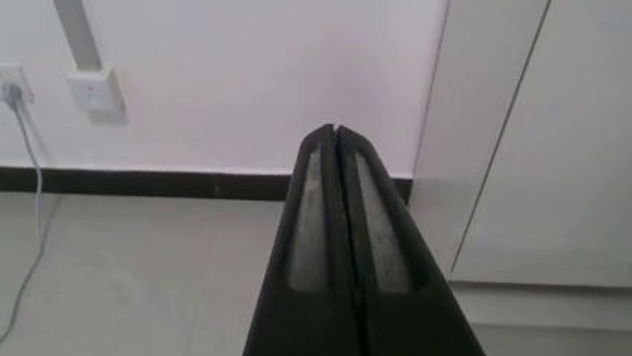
(1) How far off is the point at (475, 75) from whoever took this picture?
(1) 0.27 meters
(2) 0.53 meters
(3) 0.07 meters
(4) 0.14 meters
Solution: 2
(2) Please compute the straight-line distance between the point at (475, 75) and the point at (435, 62).
(1) 0.26 meters
(2) 0.46 meters
(3) 0.15 meters
Solution: 3
(3) Please determine how far apart the point at (205, 355) and the point at (41, 286) are.
(1) 0.28 meters
(2) 0.69 meters
(3) 0.44 meters
Solution: 1
(4) How far into the scene is the point at (435, 62), counting from the camera?
(1) 0.35 meters
(2) 0.67 meters
Solution: 2
(5) Depth estimate for the point at (496, 268), please.
(1) 0.29 meters
(2) 1.39 meters
(3) 0.64 meters
Solution: 3
(6) Depth of the point at (41, 286) from the viewer?
(1) 0.72 meters
(2) 0.41 meters
Solution: 1
(7) For this photo, is the point at (67, 292) or the point at (529, 5) closer to the camera?
(1) the point at (67, 292)
(2) the point at (529, 5)
Solution: 2
(8) What is the direct line distance between the point at (67, 292) and the point at (529, 5)?
(1) 0.70 meters
(2) 0.41 meters
(3) 0.24 meters
Solution: 1
